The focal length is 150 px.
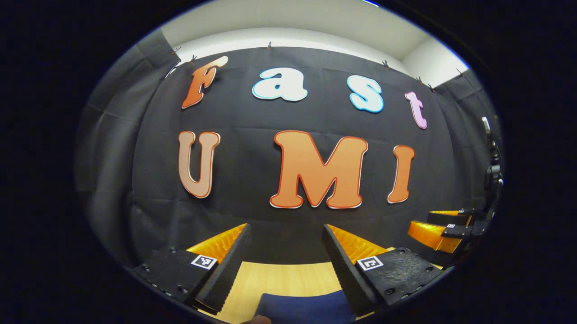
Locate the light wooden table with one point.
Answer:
[288,279]

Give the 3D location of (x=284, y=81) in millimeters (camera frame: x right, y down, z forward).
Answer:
(-20, -431, 542)

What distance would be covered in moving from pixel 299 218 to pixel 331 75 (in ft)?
2.495

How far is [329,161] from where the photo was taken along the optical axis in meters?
0.529

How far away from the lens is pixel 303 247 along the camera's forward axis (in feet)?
1.836

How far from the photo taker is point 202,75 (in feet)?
1.741

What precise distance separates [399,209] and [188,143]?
1093mm

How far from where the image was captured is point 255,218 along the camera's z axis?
1.761 ft

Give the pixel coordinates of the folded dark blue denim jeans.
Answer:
(306, 308)

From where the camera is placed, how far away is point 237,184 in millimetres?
527

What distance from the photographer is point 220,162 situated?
20.46 inches

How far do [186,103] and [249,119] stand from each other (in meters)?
0.396

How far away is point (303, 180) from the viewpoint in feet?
1.735

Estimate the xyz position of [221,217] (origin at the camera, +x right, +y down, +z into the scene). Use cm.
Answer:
(-28.6, 24.6, 53.3)

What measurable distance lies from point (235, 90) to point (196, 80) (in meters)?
0.312

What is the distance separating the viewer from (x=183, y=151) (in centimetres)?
52.3
